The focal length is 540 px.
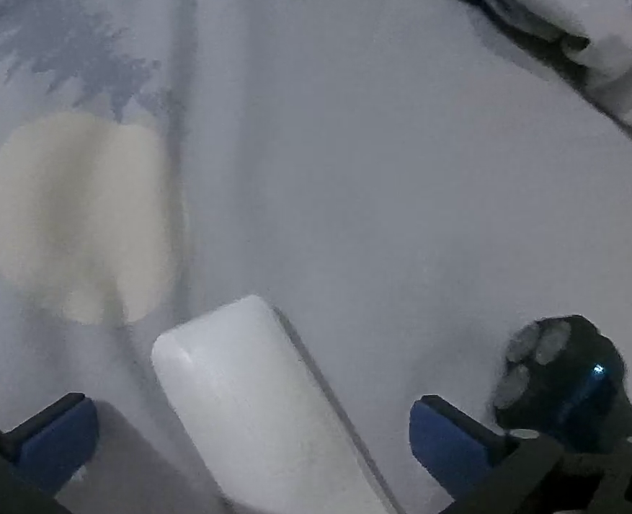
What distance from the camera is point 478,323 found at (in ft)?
0.725

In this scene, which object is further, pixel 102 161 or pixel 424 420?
pixel 102 161

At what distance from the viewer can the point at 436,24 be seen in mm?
346

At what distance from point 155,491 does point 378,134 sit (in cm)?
18.4

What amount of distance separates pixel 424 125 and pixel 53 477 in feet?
0.773

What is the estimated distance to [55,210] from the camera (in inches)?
6.21

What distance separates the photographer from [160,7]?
22.7 cm

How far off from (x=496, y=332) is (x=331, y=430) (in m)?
0.096

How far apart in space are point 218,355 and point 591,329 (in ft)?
0.461

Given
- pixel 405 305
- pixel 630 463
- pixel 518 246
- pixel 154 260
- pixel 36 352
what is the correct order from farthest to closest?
pixel 518 246 > pixel 405 305 > pixel 154 260 > pixel 36 352 > pixel 630 463

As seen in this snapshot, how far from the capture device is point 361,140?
0.242 m

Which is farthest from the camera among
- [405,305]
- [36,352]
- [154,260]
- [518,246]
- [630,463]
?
[518,246]

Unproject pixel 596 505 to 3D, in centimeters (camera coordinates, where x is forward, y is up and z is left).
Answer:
(6.4, -3.5, -4.2)

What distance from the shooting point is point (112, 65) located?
0.647ft

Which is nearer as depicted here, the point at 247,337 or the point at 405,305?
the point at 247,337

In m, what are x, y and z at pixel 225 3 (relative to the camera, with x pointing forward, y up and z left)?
(0.250, 0.130, 0.043)

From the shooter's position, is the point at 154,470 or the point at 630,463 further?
the point at 154,470

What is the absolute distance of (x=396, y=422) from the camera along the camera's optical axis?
0.588 feet

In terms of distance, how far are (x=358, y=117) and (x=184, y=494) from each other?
183mm

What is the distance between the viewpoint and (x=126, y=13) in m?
0.216

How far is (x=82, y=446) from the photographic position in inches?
4.83

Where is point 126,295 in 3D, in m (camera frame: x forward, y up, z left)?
(0.156, -0.011, 0.057)

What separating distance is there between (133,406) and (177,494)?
0.091 ft
